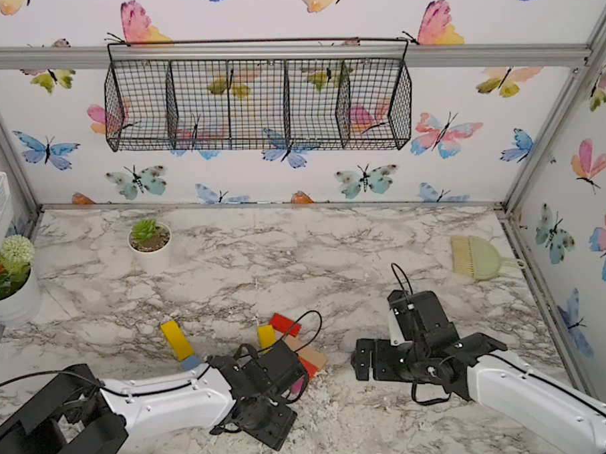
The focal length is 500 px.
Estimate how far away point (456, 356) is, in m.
0.62
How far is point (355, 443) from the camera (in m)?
0.87
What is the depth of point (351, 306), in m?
1.06
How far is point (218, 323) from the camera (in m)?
1.03
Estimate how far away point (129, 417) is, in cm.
48.5
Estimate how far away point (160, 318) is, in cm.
103.4
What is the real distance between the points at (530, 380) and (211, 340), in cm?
59.1
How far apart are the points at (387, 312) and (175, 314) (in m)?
0.44
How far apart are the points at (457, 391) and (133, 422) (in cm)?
40.5
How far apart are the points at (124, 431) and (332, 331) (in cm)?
62.0
